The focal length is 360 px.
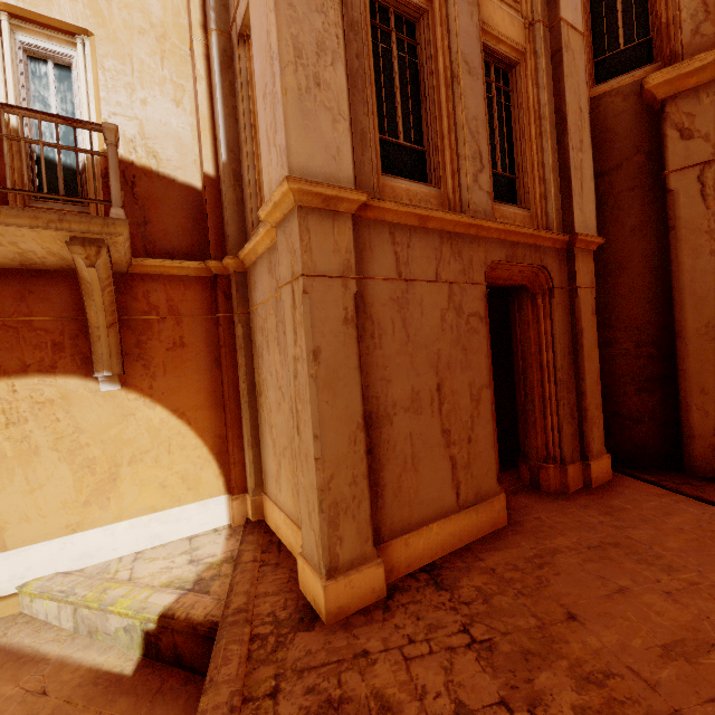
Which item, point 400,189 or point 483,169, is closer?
point 400,189

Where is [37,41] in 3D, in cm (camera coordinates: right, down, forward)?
(-496, -489, 554)

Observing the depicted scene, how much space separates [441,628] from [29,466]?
5849 millimetres

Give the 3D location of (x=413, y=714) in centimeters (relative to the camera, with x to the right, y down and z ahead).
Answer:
(43, 275, 275)

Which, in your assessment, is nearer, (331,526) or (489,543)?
(331,526)

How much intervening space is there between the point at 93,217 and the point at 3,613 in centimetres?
557

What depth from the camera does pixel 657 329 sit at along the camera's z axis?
7.25 meters

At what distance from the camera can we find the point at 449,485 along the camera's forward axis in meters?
4.96

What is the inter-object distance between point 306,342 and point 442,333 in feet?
6.93

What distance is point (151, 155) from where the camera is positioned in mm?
6051

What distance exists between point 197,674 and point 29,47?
29.9 ft

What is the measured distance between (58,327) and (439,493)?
6034 millimetres

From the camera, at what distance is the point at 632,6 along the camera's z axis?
739cm

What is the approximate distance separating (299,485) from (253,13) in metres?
5.56

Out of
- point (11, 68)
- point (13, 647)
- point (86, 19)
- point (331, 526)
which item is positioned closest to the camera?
point (331, 526)

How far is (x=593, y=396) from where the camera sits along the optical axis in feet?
22.1

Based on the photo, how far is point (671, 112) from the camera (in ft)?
22.0

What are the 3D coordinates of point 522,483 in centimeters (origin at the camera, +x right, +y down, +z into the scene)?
(319, 243, 691)

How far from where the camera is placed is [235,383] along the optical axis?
6.43 meters

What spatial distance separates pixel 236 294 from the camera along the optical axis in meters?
6.19

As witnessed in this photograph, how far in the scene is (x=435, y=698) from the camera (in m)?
2.86

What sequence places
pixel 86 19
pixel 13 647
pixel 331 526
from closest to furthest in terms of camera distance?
1. pixel 331 526
2. pixel 13 647
3. pixel 86 19

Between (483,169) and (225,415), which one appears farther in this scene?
(225,415)
